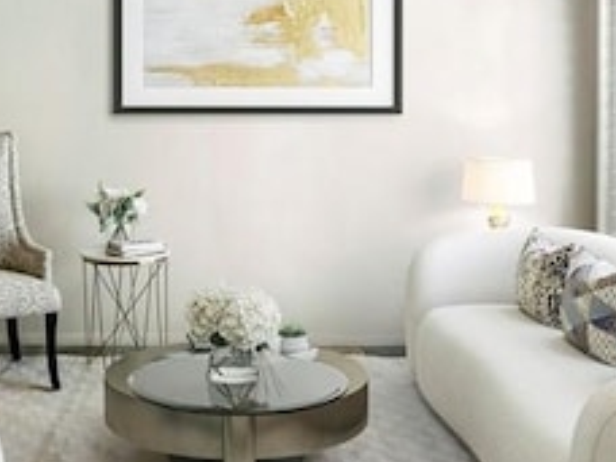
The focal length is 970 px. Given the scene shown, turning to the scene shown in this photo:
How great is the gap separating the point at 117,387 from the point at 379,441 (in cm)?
111

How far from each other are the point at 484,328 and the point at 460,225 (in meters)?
1.43

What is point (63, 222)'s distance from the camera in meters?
5.24

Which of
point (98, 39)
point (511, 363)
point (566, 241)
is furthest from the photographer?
point (98, 39)

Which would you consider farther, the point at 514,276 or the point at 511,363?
the point at 514,276

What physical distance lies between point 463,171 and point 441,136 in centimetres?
24

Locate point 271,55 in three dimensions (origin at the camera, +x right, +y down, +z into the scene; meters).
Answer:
(-0.20, -0.96, 5.21)

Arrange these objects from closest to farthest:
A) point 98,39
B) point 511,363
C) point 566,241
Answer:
1. point 511,363
2. point 566,241
3. point 98,39

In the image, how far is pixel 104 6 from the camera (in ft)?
16.7

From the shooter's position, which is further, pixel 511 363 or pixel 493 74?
pixel 493 74

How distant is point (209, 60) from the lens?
5.18 m

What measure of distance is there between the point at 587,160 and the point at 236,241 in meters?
1.97

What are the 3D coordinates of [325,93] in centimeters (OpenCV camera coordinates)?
(9, -75, 526)

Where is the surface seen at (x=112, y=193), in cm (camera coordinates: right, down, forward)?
(-102, -20, 498)

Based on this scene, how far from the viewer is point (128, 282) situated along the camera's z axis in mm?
5288

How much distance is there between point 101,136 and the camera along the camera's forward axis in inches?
205

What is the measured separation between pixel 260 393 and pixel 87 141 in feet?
7.79

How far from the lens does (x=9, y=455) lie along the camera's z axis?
3709mm

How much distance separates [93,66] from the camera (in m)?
5.15

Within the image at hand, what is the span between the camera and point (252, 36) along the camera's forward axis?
204 inches

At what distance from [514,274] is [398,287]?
0.93 m

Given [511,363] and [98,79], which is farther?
[98,79]

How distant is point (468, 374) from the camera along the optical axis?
3.75 m
